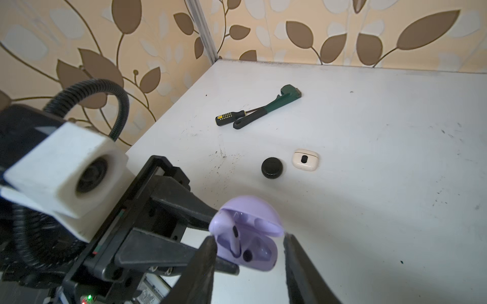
Input: Suppose the fingers open to 0.12 meters. Is the round black case near (x=272, y=168) too wide to slip between them?
A) Yes
B) No
Output: B)
Input: How do I get the round black case near (x=272, y=168) to the location of the cream-white case near (x=304, y=160)? Answer in camera directions: left/right, up/down, forward/back.
A) 0.068 meters right, 0.017 meters up and 0.013 meters back
B) 0.068 meters left, 0.017 meters up and 0.013 meters back
Output: A)
